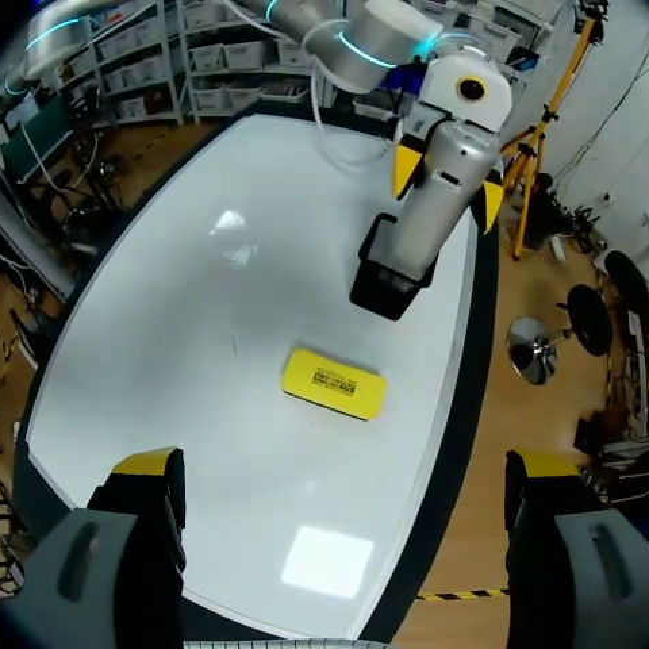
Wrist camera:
the yellow eraser at x=318, y=379 width across	5 centimeters.
the yellow eraser at x=318, y=379 distance to camera	30 centimeters.
the yellow eraser at x=318, y=379 longest visible dimension	11 centimeters.
